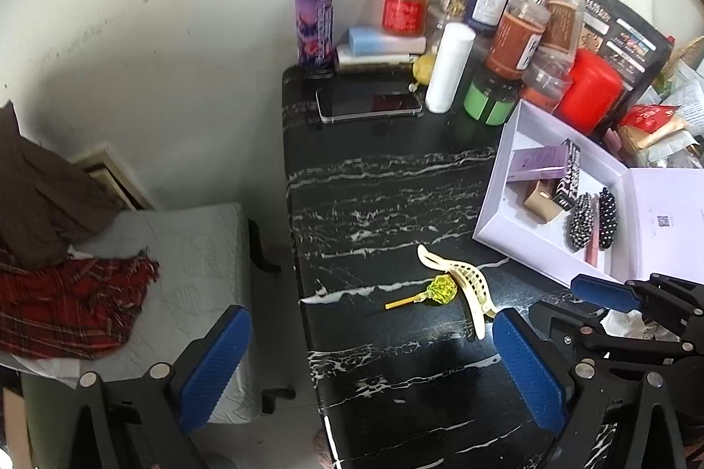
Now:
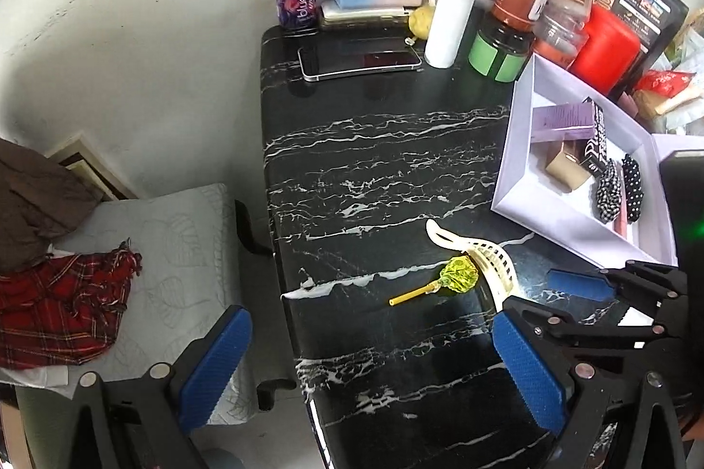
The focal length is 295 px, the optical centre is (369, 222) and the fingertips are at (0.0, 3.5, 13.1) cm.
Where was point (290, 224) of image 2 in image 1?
[308, 244]
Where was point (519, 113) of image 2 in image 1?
[502, 155]
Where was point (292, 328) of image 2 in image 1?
[307, 328]
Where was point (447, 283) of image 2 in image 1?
[431, 295]
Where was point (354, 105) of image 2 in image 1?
[363, 146]
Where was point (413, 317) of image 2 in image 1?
[404, 321]
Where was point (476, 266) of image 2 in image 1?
[456, 282]
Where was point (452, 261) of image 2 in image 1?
[437, 278]
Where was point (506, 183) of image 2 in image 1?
[486, 216]
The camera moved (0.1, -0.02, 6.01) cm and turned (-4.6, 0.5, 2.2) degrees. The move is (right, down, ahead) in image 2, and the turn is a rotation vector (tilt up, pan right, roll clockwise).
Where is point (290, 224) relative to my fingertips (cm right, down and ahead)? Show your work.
Same point in image 1: (308, 244)
Lens distortion: too large to triangulate
Estimated depth ~ 23.1 cm
Right of the camera ~ -6.4 cm
Down from the camera ~ 0.2 cm
Offset = (right, down, depth) - fingertips = (-6.4, 0.2, 23.1) - (0.0, 3.5, 13.1) = (-6.4, -3.3, 10.0) cm
Between the fingers? no
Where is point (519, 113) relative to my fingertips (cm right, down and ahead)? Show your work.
Same point in image 1: (502, 155)
Lens distortion: too large to triangulate
Estimated depth ~ 27.3 cm
Right of the camera ~ 16.1 cm
Down from the camera ~ -11.8 cm
Offset = (right, down, depth) - fingertips = (16.1, -11.8, 27.3) - (0.0, 3.5, 13.1) = (16.1, -15.3, 14.2) cm
Between the fingers? no
